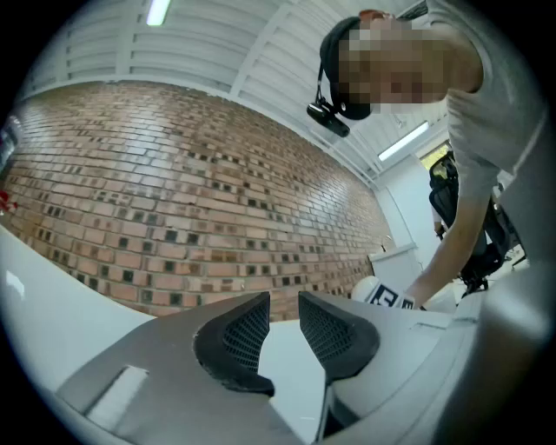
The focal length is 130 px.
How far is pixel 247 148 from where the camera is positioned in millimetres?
849

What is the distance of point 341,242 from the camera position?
1.035m

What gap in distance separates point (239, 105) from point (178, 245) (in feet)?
4.836

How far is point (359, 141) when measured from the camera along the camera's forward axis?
1.814 m

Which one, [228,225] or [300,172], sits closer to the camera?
[228,225]

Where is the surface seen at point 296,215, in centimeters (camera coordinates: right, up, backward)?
(11.3, 4.4, -84.3)

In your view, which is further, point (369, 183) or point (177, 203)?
point (369, 183)

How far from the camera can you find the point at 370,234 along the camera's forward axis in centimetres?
152.8

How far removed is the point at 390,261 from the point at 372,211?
3.995 feet

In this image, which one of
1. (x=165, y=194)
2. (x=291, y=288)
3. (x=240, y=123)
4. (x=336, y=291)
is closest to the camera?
(x=165, y=194)

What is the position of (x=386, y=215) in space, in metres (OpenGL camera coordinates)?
(2.477, 0.178, -2.550)

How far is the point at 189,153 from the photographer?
22.95 inches

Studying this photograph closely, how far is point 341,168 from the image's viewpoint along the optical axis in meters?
1.940

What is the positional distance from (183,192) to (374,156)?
10.108 ft

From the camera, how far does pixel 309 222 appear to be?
2.917 feet

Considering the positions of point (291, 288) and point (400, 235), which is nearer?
point (291, 288)

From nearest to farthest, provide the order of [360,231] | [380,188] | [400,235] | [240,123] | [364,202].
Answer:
[240,123]
[360,231]
[364,202]
[400,235]
[380,188]

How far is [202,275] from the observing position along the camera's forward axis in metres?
0.430

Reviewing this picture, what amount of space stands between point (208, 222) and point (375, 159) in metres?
3.107

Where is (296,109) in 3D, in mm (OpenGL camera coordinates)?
(243, 1598, -1492)

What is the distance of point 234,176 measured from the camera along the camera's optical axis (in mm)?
690

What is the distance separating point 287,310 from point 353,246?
884 mm

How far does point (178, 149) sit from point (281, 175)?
0.682 metres
